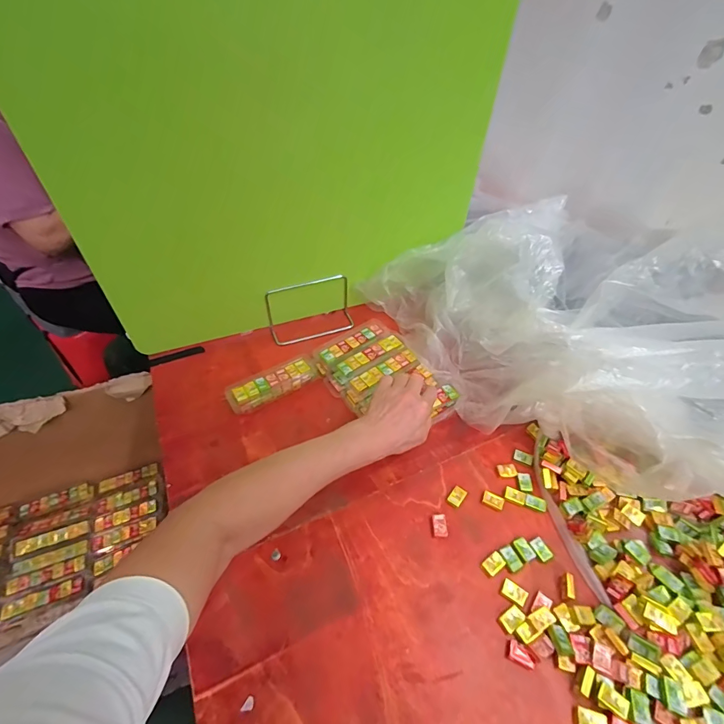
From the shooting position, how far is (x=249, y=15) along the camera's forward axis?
1.520 ft

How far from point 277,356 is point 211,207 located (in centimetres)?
25.6

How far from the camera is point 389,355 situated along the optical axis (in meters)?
0.629

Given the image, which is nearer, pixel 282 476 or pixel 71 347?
pixel 282 476

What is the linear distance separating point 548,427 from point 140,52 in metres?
0.635

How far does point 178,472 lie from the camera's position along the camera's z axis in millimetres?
520

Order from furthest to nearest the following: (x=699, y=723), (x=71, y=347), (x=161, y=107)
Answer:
(x=71, y=347) > (x=161, y=107) > (x=699, y=723)

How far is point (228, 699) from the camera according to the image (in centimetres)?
36.9

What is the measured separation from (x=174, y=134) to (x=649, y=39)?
0.777 meters

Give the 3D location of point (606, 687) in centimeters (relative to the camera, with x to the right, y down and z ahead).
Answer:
(23.4, 31.2, 36.9)

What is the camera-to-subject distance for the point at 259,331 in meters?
0.701

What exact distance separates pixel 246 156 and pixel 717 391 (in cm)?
66.3

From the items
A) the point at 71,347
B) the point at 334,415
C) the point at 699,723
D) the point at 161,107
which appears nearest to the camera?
the point at 699,723

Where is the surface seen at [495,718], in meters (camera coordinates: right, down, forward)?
(0.126, 0.338, 0.364)

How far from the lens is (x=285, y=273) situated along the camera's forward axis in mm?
744

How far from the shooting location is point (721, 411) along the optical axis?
0.418 m

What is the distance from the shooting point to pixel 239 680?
1.240 ft

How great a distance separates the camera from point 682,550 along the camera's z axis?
45.6 centimetres

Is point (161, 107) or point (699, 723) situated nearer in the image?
point (699, 723)

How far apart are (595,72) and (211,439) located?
0.934 m

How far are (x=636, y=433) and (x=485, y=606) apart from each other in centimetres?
26.0

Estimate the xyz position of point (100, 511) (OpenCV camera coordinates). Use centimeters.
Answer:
(-54.4, 31.2, 80.0)
